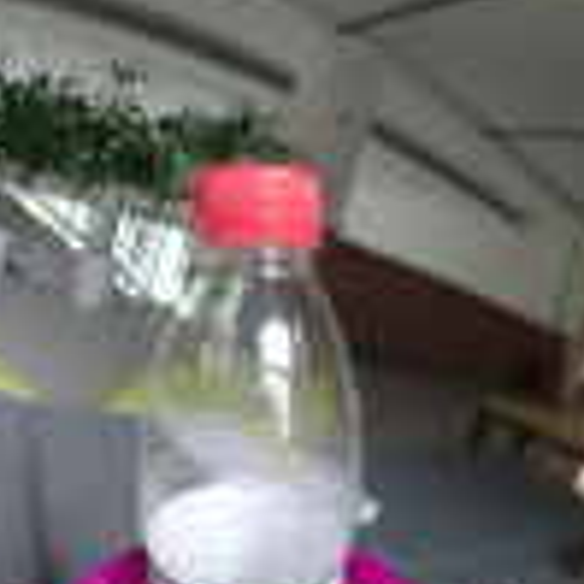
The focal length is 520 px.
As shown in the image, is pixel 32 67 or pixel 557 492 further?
pixel 32 67

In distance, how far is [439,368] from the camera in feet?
22.231

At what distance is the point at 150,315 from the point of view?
14.502ft

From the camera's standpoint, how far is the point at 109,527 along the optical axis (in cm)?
48.5

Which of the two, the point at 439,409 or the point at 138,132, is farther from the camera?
the point at 439,409

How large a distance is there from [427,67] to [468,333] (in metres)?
3.699

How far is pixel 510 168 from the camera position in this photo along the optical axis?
694.9 cm

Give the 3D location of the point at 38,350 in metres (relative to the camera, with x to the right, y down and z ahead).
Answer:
(-1.249, 0.275, 2.325)

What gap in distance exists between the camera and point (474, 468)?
1.179m

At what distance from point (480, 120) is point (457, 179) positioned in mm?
2729

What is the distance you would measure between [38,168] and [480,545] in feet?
11.974

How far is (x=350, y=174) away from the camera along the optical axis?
5.000 metres

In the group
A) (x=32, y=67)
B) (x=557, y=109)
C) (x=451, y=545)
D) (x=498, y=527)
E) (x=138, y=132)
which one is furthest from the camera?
(x=32, y=67)

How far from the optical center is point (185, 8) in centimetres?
463.4

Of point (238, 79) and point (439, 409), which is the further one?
point (238, 79)

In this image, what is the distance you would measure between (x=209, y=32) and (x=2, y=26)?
3014 mm

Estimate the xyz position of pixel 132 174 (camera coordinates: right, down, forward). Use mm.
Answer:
(-1245, -962, 3910)

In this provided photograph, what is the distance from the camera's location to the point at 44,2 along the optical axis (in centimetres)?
465.6

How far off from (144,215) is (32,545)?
273.87 inches

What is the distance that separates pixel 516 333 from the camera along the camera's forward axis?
24.966 feet

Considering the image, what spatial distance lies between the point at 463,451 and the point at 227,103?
23.342ft

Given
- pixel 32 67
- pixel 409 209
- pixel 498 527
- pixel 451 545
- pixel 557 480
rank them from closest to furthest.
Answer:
1. pixel 451 545
2. pixel 498 527
3. pixel 557 480
4. pixel 32 67
5. pixel 409 209

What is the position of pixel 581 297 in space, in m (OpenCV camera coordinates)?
(5.720, -0.013, 9.023)
